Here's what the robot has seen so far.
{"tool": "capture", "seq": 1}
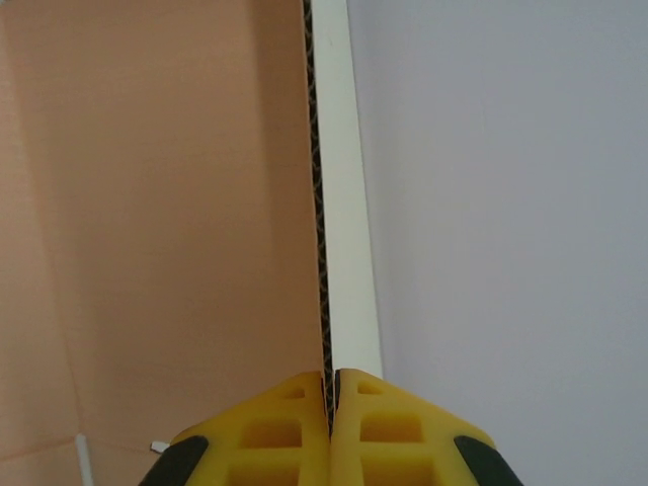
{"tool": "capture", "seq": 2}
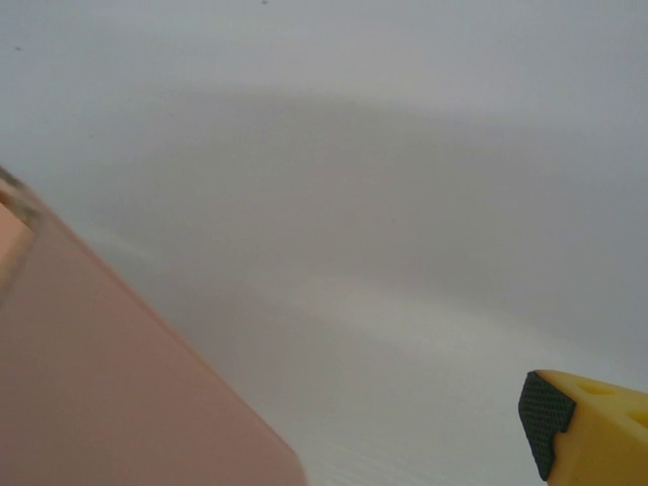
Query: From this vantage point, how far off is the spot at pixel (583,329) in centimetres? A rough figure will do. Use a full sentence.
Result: In this image, the depth of the spot at pixel (583,329) is roughly 22 cm.
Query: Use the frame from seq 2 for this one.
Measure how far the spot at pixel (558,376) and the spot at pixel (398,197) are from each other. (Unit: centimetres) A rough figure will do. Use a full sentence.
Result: distance from the spot at pixel (558,376) to the spot at pixel (398,197) is roughly 20 cm
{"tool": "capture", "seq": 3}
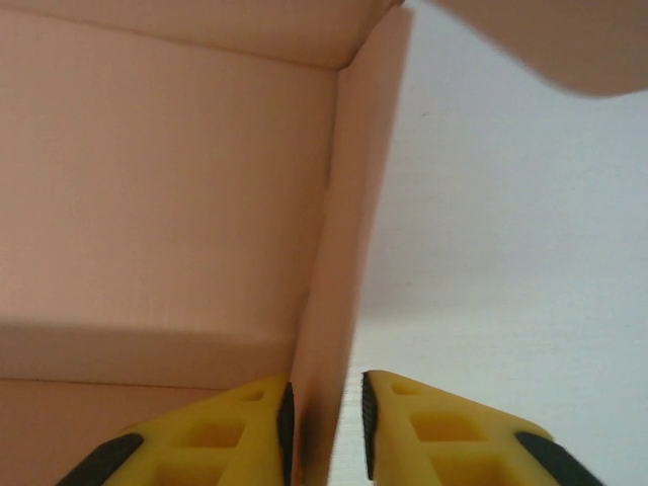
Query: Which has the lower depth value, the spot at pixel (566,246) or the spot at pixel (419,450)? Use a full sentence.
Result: The spot at pixel (566,246) and the spot at pixel (419,450) differ in depth, and the closer of them is the spot at pixel (419,450).
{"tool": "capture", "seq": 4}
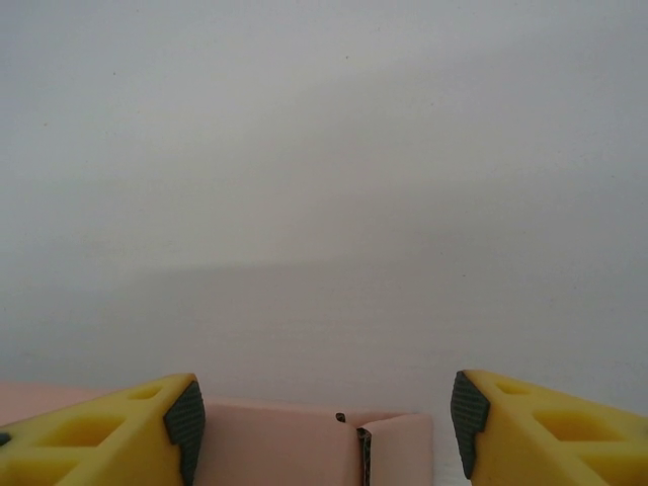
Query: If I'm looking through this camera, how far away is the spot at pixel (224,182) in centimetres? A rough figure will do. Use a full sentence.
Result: The spot at pixel (224,182) sits 26 cm from the camera.
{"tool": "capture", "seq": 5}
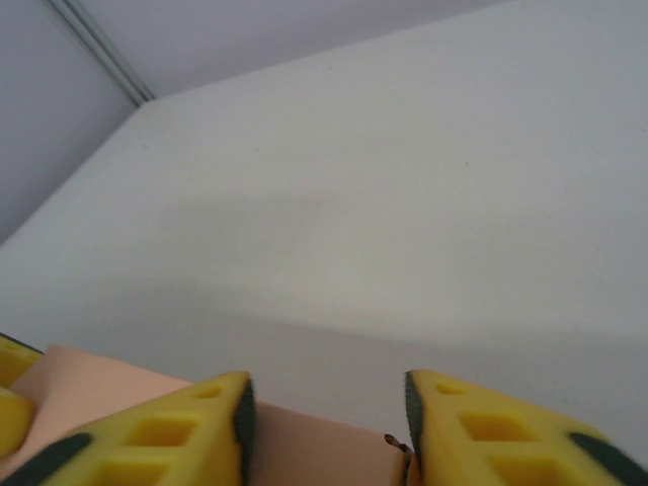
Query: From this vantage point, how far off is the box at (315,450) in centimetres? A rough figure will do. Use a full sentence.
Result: In camera coordinates, the box at (315,450) has a depth of 9 cm.
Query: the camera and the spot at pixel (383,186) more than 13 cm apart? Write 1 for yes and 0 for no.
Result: 1
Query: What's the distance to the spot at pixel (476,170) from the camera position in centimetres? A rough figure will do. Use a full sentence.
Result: The distance from the camera to the spot at pixel (476,170) is 25 cm.
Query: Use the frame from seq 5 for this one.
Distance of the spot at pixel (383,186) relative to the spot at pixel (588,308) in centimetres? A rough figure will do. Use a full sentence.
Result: Measured in 3D, the distance from the spot at pixel (588,308) to the spot at pixel (383,186) is 15 cm.
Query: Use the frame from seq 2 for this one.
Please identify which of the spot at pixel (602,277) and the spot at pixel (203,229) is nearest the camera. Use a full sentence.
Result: Between the spot at pixel (602,277) and the spot at pixel (203,229), the one that comes first in depth is the spot at pixel (602,277).
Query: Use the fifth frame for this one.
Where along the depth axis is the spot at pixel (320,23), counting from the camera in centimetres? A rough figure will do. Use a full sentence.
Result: From where the picture was taken, the spot at pixel (320,23) is about 52 cm away.
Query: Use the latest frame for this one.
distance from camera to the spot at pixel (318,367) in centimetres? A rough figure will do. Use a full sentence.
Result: In camera coordinates, the spot at pixel (318,367) has a depth of 21 cm.
